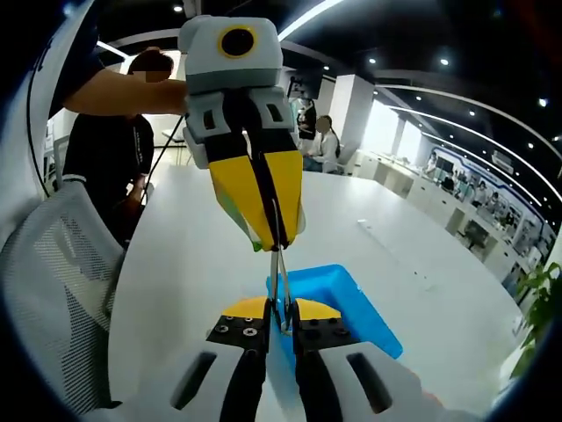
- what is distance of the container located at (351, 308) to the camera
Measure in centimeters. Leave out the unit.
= 22.8
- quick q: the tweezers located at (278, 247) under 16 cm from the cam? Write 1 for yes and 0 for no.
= 1
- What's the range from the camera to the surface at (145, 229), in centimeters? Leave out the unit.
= 30.5
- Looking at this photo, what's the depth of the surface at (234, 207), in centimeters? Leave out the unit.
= 8.5
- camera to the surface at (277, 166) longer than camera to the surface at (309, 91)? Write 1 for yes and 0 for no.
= 0
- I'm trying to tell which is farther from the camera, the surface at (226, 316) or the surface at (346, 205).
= surface at (346, 205)
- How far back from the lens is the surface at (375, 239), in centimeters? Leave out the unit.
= 45.6
